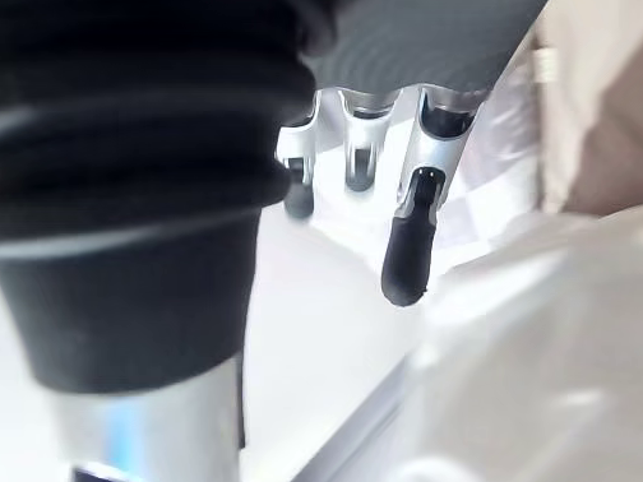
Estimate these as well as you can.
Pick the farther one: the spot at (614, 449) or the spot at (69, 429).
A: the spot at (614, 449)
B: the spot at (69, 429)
A
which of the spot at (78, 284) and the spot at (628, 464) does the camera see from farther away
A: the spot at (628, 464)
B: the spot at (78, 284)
A
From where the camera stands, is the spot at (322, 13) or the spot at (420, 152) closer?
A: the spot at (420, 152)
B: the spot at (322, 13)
B
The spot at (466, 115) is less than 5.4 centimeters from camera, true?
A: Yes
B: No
B
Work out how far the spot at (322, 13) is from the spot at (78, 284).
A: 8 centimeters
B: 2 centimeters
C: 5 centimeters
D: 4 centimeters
C
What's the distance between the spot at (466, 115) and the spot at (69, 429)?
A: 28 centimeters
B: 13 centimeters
B
